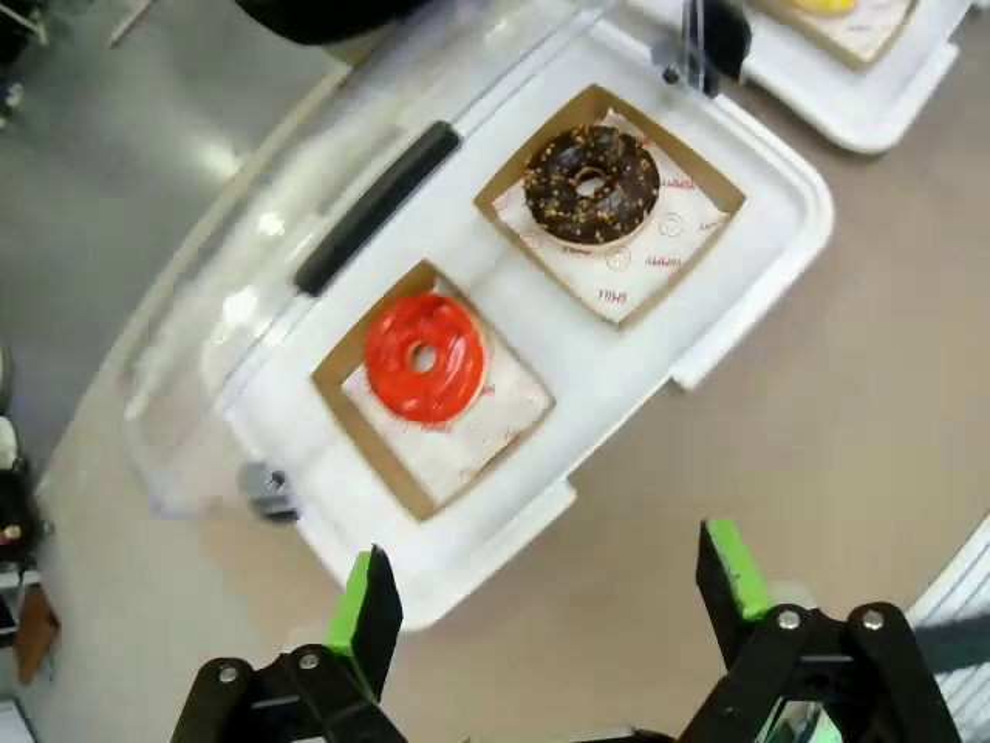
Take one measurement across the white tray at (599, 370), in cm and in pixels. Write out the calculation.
Real size ≈ 22.8 cm
Opposite edges: (406, 204), (623, 421)
Apparent size = √((623 − 406)² + (421 − 204)²) = 307 px
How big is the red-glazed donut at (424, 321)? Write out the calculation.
Real size ≈ 8.9 cm
Opposite edges: (425, 293), (425, 423)
Apparent size = 423 − 293 = 130 px
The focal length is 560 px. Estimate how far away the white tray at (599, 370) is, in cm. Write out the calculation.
Distance from the camera = focal length × real size / apparent size = 560 × 22.8 / 307 = 41.6 cm
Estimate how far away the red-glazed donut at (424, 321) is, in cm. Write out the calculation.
Distance from the camera = focal length × real size / apparent size = 560 × 8.9 / 130 = 38.3 cm
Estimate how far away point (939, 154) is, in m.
0.368
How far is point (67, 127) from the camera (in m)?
1.705
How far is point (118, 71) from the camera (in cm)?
171.0
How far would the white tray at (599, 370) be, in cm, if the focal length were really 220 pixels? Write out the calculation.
Distance from the camera = focal length × real size / apparent size = 220 × 22.8 / 307 = 16.3 cm
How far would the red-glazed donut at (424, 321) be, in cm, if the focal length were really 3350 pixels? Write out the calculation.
Distance from the camera = focal length × real size / apparent size = 3350 × 8.9 / 130 = 229.3 cm
